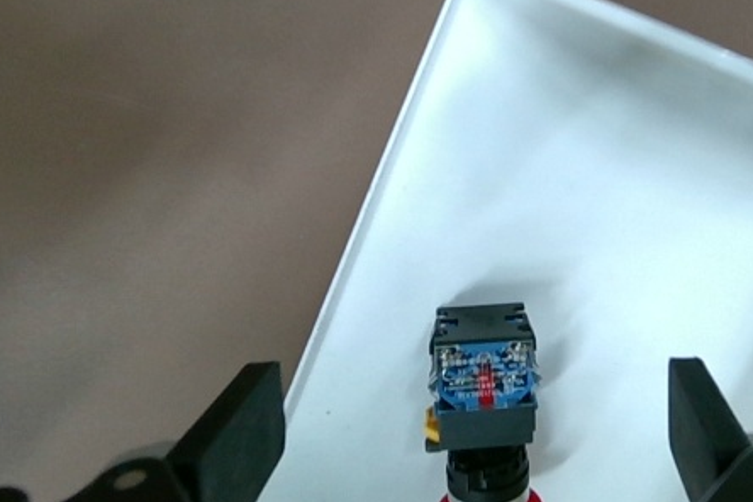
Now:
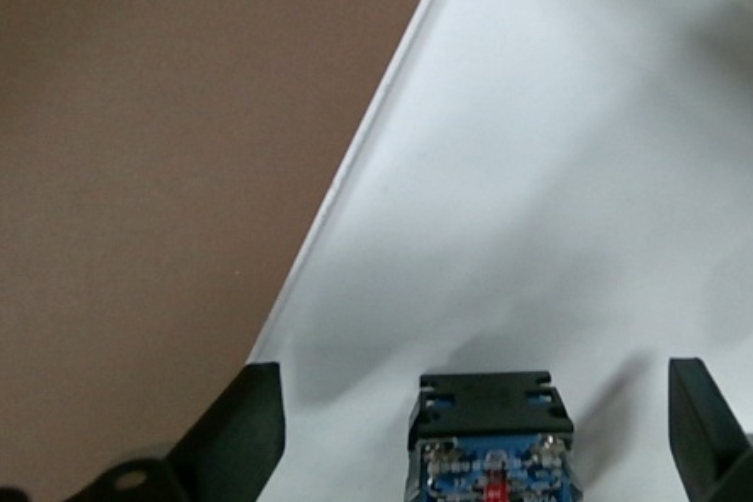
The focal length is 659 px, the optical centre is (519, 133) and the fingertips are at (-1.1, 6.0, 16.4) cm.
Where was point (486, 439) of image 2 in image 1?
[478, 345]
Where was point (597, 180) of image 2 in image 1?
[549, 175]
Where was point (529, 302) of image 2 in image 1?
[507, 258]
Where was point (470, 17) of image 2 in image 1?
[455, 70]
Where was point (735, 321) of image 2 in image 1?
[651, 264]
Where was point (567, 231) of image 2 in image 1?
[530, 210]
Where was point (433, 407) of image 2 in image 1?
[444, 327]
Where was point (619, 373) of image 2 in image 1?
[572, 302]
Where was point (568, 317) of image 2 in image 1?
[535, 266]
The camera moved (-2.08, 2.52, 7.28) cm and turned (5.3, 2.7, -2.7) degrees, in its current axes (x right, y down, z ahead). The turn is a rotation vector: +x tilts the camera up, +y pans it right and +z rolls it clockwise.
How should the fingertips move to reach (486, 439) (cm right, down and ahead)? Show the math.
Same point in image 1: (478, 345)
Lens distortion: small
Without the rotation = (478, 345) rotated by (-5.3, -2.7, 2.7) degrees = (433, 413)
Parallax in x = 433 - 486 = -53 px
Pixels from centre = 433 - 519 = -86 px
Depth = (focal length × move right - pixels from centre × move ahead) / parallax = (659 × (-2.08) - (-86) × 7.28) / (-53) = (-1370.72 - (-626.08)) / (-53) = -744.64 / (-53) = 14.0 cm
Right of the camera = (x - centre x) × depth / focal length = (486 - 519) × 14.0 / 659 = -0.7 cm
Down from the camera = (y - centre y) × depth / focal length = (439 - 133) × 14.0 / 659 = 6.5 cm
Offset = (right, down, depth) - fingertips = (-0.7, 6.5, 14.0) - (-1.1, 6.0, 16.4) = (0.4, 0.5, -2.4) cm
Between the fingers? yes
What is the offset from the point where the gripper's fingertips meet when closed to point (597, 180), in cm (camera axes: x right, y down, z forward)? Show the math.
Same point in image 1: (549, 175)
Lens distortion: small
Without the rotation = (549, 175) rotated by (-5.3, -2.7, 2.7) degrees = (515, 237)
Parallax in x = 515 - 597 = -82 px
Pixels from centre = 515 - 519 = -4 px
Depth = (focal length × move right - pixels from centre × move ahead) / parallax = (659 × (-2.08) - (-4) × 7.28) / (-82) = (-1370.72 - (-29.12)) / (-82) = -1341.6 / (-82) = 16.4 cm
Right of the camera = (x - centre x) × depth / focal length = (597 - 519) × 16.4 / 659 = 1.9 cm
Down from the camera = (y - centre y) × depth / focal length = (180 - 133) × 16.4 / 659 = 1.2 cm
Offset = (right, down, depth) - fingertips = (1.9, 1.2, 16.4) - (-1.1, 6.0, 16.4) = (3.0, -4.8, 0.0) cm
Between the fingers? no
